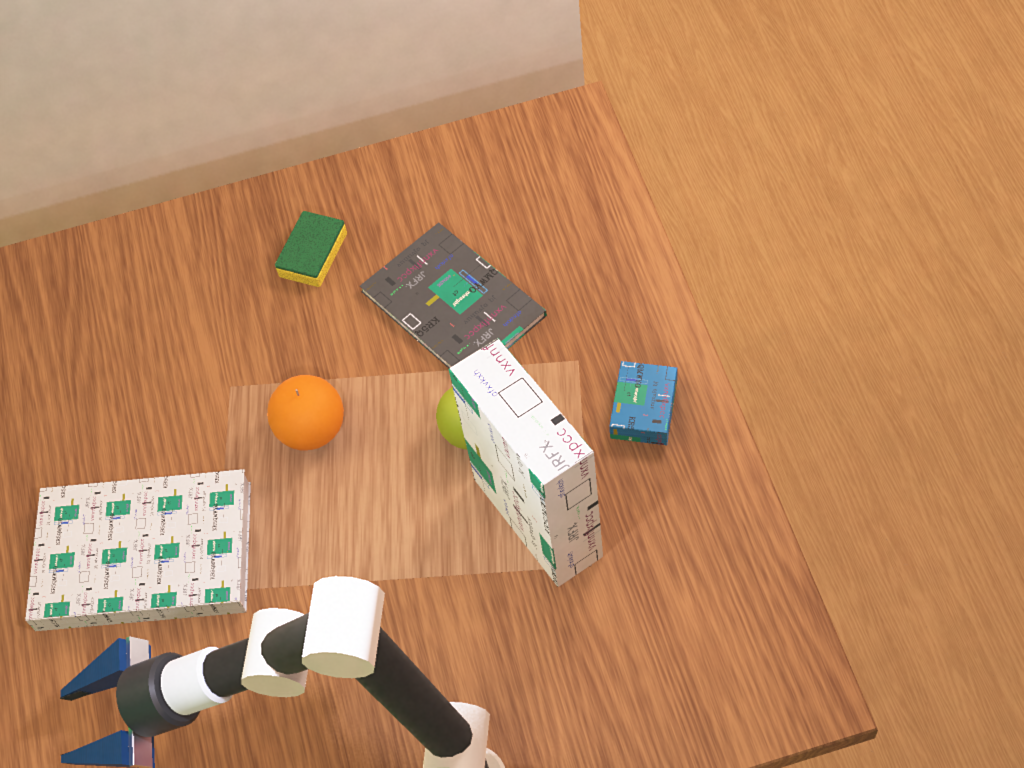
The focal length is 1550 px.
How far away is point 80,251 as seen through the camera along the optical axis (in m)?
1.914

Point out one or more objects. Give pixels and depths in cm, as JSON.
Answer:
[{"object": "book", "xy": [140, 551], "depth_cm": 165.8}, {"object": "box", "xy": [643, 403], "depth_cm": 170.1}]

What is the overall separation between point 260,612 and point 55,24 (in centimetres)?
85.3

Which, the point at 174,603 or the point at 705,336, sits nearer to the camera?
the point at 174,603

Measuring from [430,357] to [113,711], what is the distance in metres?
0.521

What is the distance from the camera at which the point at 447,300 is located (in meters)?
1.813

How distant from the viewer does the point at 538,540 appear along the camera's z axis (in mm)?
1582

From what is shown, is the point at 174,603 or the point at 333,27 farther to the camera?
the point at 333,27

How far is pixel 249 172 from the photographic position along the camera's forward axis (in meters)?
2.133

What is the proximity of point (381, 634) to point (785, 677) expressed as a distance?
0.530 m

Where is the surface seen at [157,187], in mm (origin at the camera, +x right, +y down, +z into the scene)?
(-481, -266, 2106)

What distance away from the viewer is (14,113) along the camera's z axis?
1.926m

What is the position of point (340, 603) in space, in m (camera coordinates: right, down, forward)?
(-0.128, 0.164, 1.160)

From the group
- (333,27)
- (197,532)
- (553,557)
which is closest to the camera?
(553,557)

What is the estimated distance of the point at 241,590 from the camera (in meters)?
1.640

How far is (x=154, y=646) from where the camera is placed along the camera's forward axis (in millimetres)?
1634

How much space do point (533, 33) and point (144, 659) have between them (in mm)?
1021

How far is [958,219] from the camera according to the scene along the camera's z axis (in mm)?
2844
